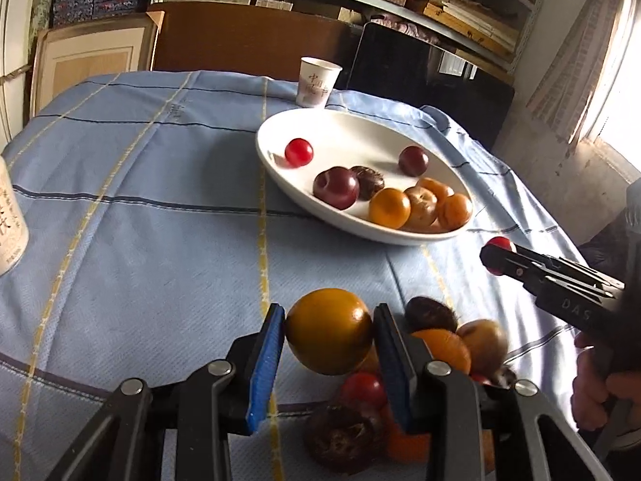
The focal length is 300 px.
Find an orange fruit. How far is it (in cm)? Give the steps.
Pixel: (328, 329)
Edges: (285, 331), (371, 331)
Apparent span = 371 − 285 = 86 px
True span ≈ 3.3 cm
Depth = focal length × true span ÷ apparent span = 300 × 3.3 ÷ 86 = 11.5 cm
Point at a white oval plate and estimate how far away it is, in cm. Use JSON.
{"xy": [347, 139], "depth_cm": 39.8}
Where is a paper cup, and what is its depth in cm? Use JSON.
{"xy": [317, 74], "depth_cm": 44.0}
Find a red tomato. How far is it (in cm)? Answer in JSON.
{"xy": [363, 386], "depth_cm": 14.5}
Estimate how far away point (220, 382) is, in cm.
6.9
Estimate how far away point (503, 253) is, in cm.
19.1
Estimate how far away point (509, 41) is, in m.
1.179
